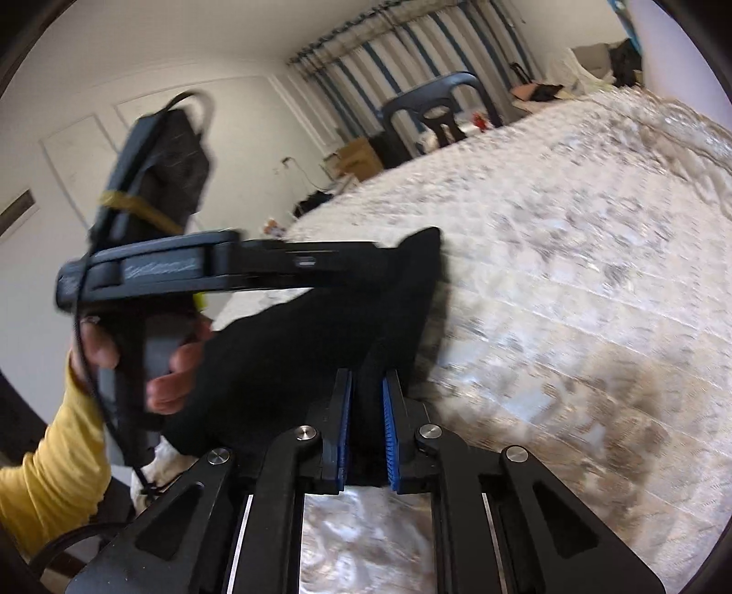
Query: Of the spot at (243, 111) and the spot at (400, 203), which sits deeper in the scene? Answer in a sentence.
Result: Of the spot at (243, 111) and the spot at (400, 203), the more distant from the viewpoint is the spot at (243, 111).
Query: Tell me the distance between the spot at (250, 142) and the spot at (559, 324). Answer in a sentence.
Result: In the real scene, the spot at (250, 142) and the spot at (559, 324) are separated by 275 centimeters, point to point.
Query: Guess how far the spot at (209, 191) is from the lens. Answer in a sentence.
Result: The camera is separated from the spot at (209, 191) by 168 centimeters.
